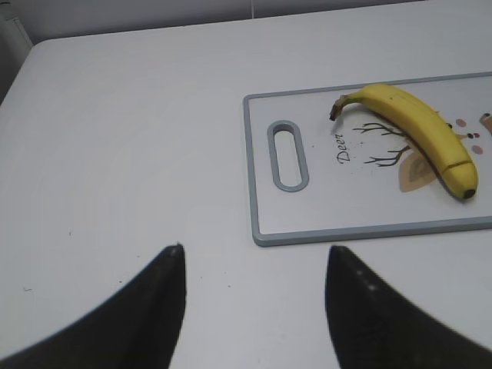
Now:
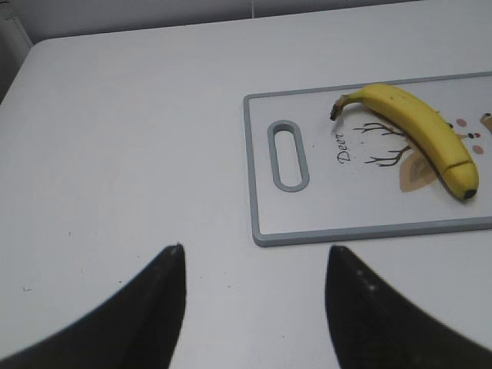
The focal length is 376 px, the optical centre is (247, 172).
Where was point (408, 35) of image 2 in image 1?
[408, 36]
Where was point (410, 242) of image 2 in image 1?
[409, 242]
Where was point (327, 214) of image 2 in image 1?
[326, 214]
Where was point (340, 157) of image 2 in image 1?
[339, 157]
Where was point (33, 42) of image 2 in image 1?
[33, 43]
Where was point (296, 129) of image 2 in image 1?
[296, 129]
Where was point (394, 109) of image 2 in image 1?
[394, 109]
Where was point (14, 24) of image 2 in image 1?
[14, 24]
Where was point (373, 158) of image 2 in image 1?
[372, 158]
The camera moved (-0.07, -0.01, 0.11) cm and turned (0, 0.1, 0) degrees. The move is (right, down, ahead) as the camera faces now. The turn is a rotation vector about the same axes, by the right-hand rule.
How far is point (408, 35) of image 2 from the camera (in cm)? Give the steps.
Match in image 1: (408, 36)
Lens distortion: small
Corrected for the turn = (408, 36) rotated by (0, -0.1, 0) degrees = (407, 36)
Disparity in x = 407 − 408 = -1 px, too small to triangulate
Estimated depth ≈ 57.9 cm
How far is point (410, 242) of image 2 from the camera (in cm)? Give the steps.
Match in image 1: (409, 242)
Lens distortion: small
Corrected for the turn = (409, 242) rotated by (0, -0.1, 0) degrees = (408, 242)
Disparity in x = 408 − 410 = -2 px, too small to triangulate
Estimated depth ≈ 36.5 cm
